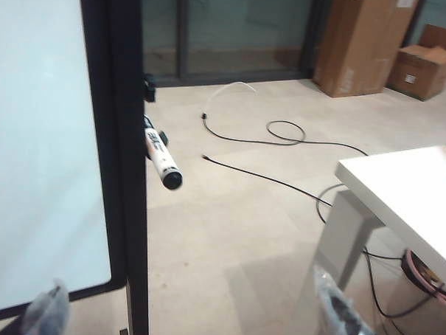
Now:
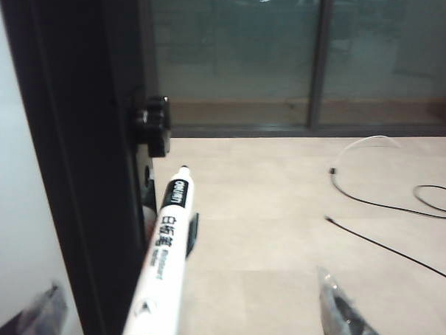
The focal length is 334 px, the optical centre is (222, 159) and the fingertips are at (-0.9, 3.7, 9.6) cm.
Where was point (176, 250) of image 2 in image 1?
[163, 143]
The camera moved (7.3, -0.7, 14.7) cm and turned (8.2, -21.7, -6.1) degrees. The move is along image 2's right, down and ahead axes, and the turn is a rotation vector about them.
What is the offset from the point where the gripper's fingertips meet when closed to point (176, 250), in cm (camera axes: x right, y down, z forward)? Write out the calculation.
Same point in image 1: (163, 143)
Lens distortion: small
Corrected for the turn = (163, 143) rotated by (-8.2, 21.7, 6.1) degrees = (291, 192)
Disparity in x = 291 − 176 = 115 px
Pixels from centre = 291 − 222 = 69 px
Depth = (focal length × move right − pixels from centre × move ahead) / disparity = (334 × 7.3 − 69 × 14.7) / 115 = (2438.2 − 1014.3) / 115 = 1423.9 / 115 = 12.4 cm
Right of the camera = (x − centre x) × depth / focal length = (176 − 222) × 12.4 / 334 = -1.7 cm
Down from the camera = (y − centre y) × depth / focal length = (250 − 159) × 12.4 / 334 = 3.4 cm
Offset = (right, down, depth) − fingertips = (-1.7, 3.4, 12.4) − (-0.9, 3.7, 9.6) = (-0.8, -0.3, 2.8) cm
Between the fingers? no
